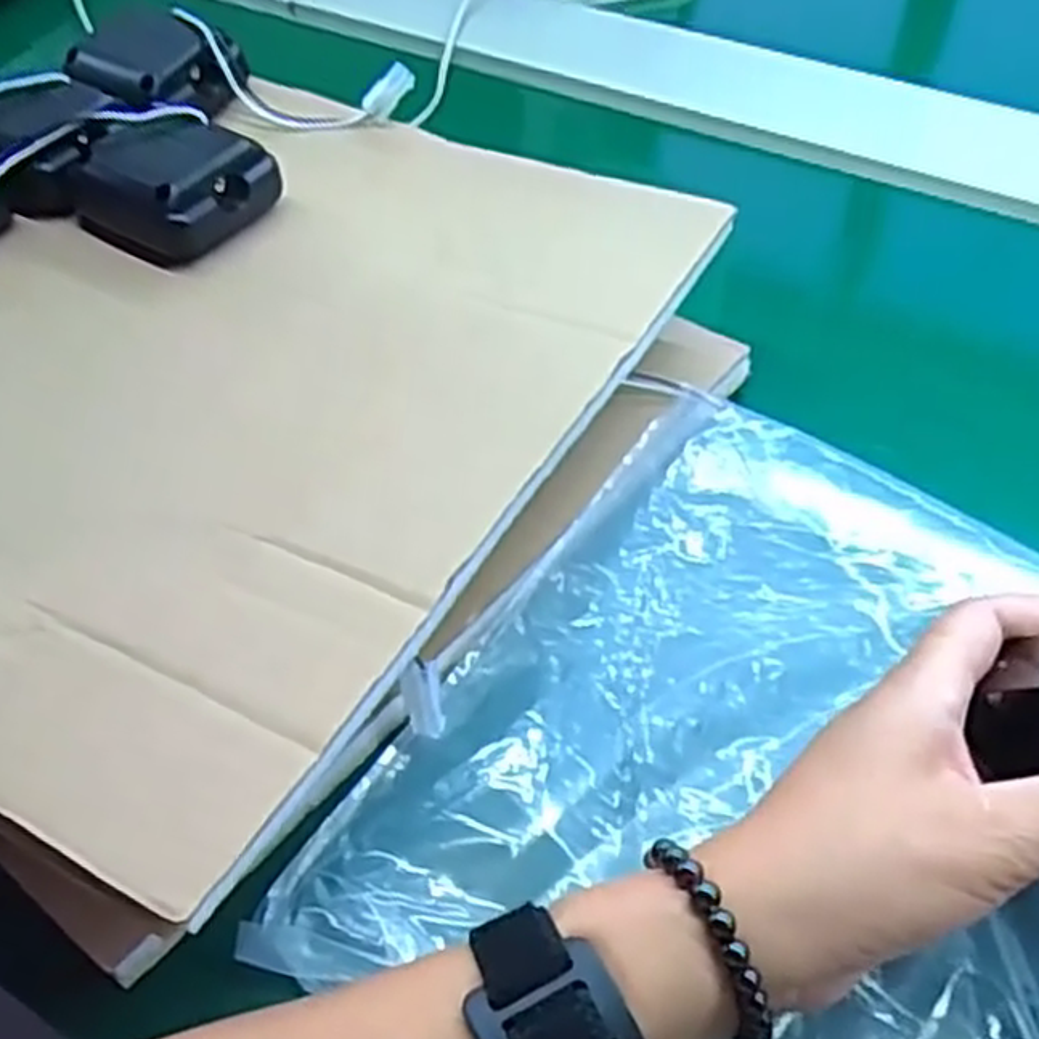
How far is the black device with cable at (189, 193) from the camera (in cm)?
44.8
